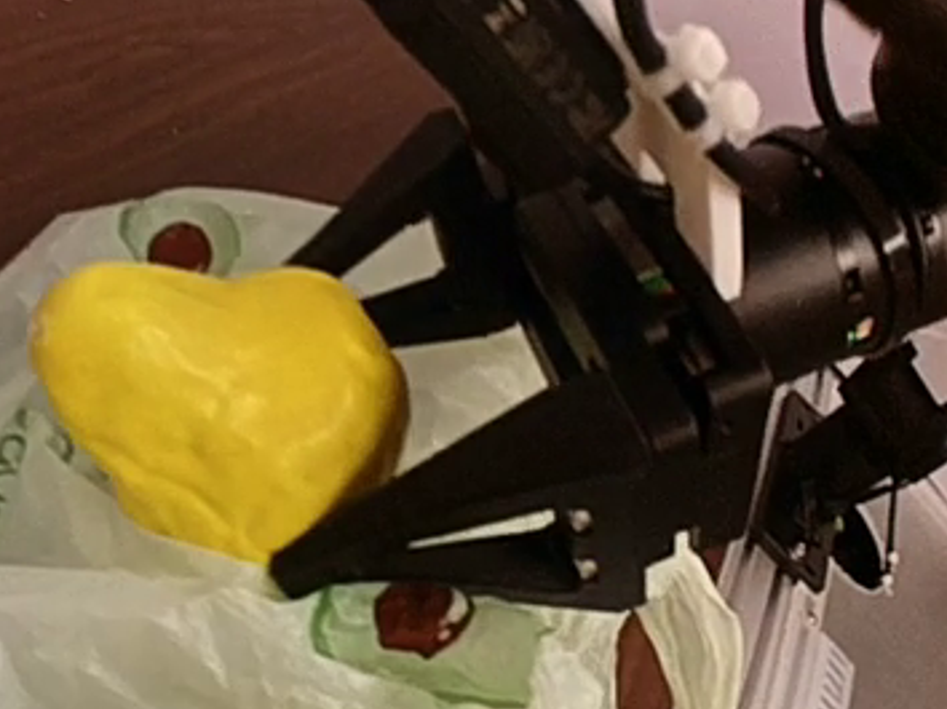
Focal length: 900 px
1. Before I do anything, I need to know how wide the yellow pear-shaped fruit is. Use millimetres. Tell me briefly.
Around 63 mm, I'd say.
